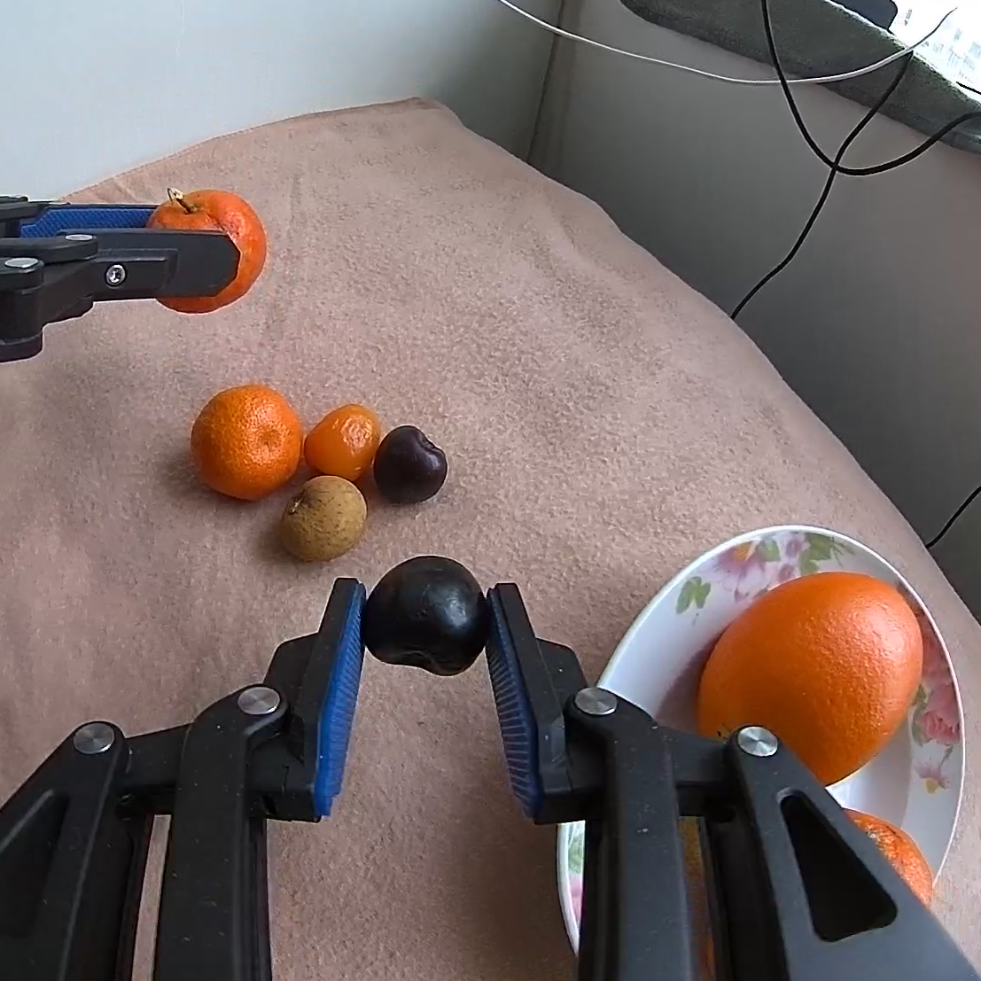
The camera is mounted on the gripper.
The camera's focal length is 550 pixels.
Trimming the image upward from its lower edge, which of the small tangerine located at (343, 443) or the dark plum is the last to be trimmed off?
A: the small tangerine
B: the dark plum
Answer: A
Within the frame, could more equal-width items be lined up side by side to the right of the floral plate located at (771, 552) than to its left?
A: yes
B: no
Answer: B
